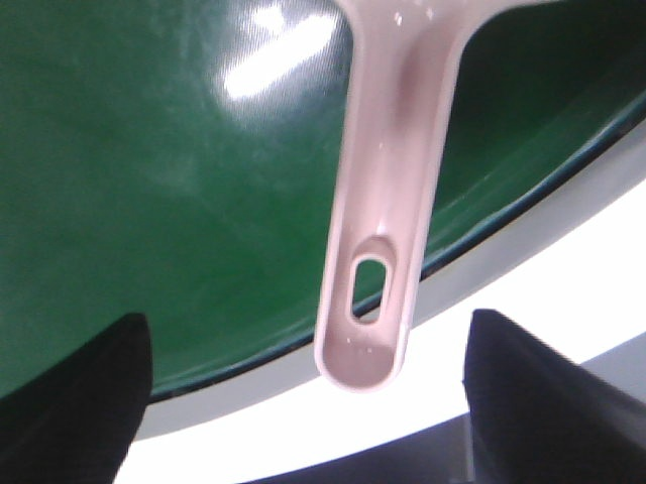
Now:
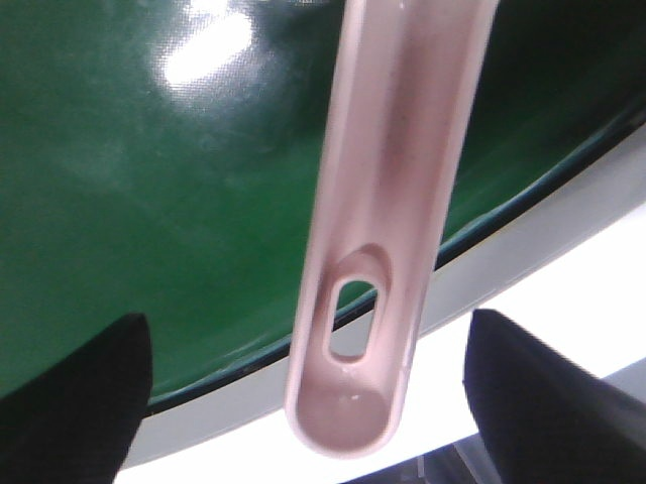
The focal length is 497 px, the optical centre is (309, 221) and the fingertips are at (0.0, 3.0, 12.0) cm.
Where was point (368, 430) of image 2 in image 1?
[378, 373]
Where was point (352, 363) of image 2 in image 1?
[369, 325]
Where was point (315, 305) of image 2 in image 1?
[336, 275]
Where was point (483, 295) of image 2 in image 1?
[486, 280]
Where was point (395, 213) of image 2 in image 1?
[394, 208]
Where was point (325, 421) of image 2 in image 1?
[345, 366]
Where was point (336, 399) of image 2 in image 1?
[355, 351]
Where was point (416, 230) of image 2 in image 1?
[412, 217]
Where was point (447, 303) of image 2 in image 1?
[453, 290]
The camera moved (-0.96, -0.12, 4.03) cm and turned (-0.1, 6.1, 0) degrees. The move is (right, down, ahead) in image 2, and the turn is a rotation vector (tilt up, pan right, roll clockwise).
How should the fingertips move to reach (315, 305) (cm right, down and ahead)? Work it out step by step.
In image 1: (336, 275)
Lens distortion: small
With the camera's turn undone = (336, 275) rotated by (0.1, -6.1, 0) degrees = (283, 274)
Shift in x = 283 - 315 = -32 px
Pixels from centre = 283 - 309 = -26 px
Depth = (focal length · move right - pixels from centre · move ahead) / shift = (497 · (-0.96) - (-26) · 4.03) / (-32) = (-477.12 - (-104.78)) / (-32) = -372.34 / (-32) = 11.6 cm
Right of the camera = (x - centre x) · depth / focal length = (315 - 309) · 11.6 / 497 = 0.1 cm
Down from the camera = (y - centre y) · depth / focal length = (305 - 221) · 11.6 / 497 = 2.0 cm
Offset = (right, down, depth) - fingertips = (0.1, 2.0, 11.6) - (0.0, 3.0, 12.0) = (0.1, -1.0, -0.4) cm
Between the fingers? maybe
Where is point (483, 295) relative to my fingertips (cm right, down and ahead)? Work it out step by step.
In image 1: (486, 280)
Lens distortion: small
With the camera's turn undone = (486, 280) rotated by (0.1, -6.1, 0) degrees = (428, 277)
Shift in x = 428 - 483 = -55 px
Pixels from centre = 428 - 309 = 119 px
Depth = (focal length · move right - pixels from centre · move ahead) / shift = (497 · (-0.96) - 119 · 4.03) / (-55) = (-477.12 - 479.57) / (-55) = -956.69 / (-55) = 17.4 cm
Right of the camera = (x - centre x) · depth / focal length = (483 - 309) · 17.4 / 497 = 6.1 cm
Down from the camera = (y - centre y) · depth / focal length = (295 - 221) · 17.4 / 497 = 2.6 cm
Offset = (right, down, depth) - fingertips = (6.1, 2.6, 17.4) - (0.0, 3.0, 12.0) = (6.1, -0.4, 5.4) cm
Between the fingers? no
